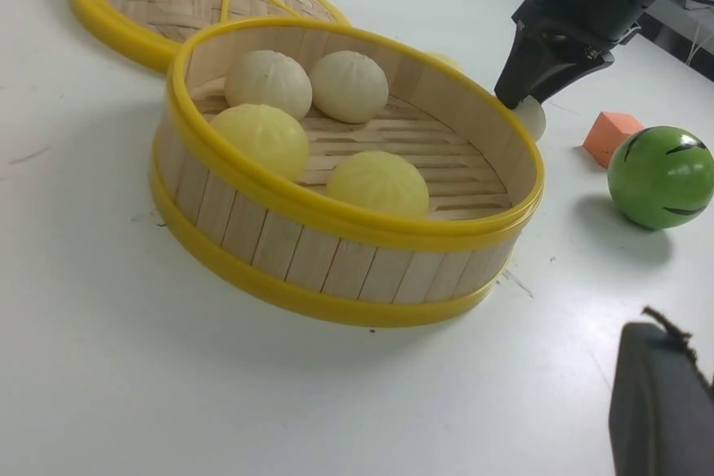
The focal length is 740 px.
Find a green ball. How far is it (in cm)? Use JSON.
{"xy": [660, 168], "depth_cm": 52.0}
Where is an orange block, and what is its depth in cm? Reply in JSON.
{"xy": [617, 125], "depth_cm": 61.4}
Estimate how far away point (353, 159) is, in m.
0.389
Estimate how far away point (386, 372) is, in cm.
35.1
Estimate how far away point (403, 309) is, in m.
0.373
